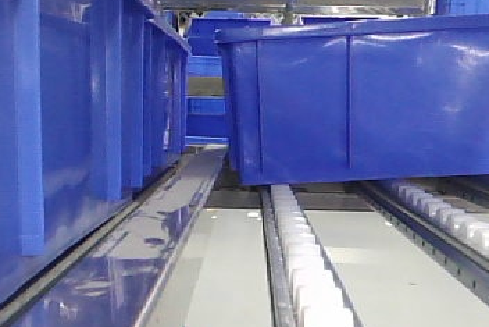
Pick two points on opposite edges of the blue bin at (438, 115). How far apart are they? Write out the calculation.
True size: about 16.4 cm
Edge pixels: (434, 18), (441, 174)
Size in pixels = sqrt((441 - 434)^2 + (174 - 18)^2) = 156 px
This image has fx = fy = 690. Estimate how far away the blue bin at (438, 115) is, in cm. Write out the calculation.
Depth = focal length * true size / size in pixels = 690 * 16.4 / 156 = 72.5 cm
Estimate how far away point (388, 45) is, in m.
0.732
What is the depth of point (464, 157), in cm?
76.1
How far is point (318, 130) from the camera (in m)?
0.761
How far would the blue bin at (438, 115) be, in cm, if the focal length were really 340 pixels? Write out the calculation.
Depth = focal length * true size / size in pixels = 340 * 16.4 / 156 = 35.7 cm
